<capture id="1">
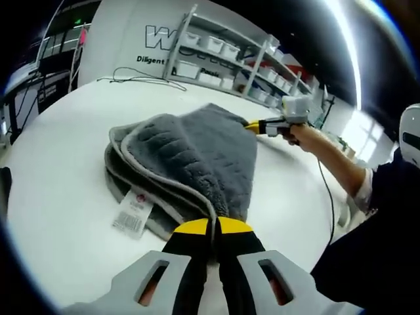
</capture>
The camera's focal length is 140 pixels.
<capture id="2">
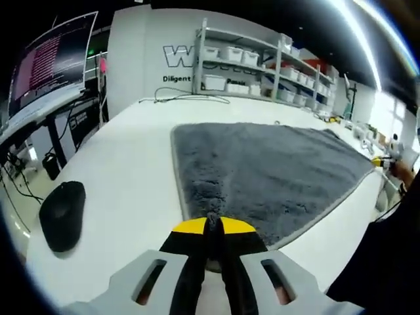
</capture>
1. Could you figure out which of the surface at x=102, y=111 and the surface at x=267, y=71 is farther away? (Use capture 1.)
the surface at x=267, y=71
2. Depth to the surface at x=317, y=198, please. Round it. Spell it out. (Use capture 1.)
twenty-three centimetres
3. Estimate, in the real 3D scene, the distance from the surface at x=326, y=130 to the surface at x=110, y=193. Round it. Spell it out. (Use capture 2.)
eighty-five centimetres
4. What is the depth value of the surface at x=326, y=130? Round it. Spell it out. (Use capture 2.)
fifty-four centimetres
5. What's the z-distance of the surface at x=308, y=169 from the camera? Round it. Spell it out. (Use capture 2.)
twenty-two centimetres
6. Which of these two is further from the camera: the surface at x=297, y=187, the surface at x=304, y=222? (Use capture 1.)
the surface at x=297, y=187
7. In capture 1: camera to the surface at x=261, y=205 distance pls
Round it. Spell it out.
eighteen centimetres
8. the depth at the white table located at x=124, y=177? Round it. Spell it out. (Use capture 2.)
seventeen centimetres
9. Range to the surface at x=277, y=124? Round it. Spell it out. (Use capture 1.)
thirty-three centimetres
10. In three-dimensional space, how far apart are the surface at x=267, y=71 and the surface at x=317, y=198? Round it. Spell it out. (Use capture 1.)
three hundred fourteen centimetres
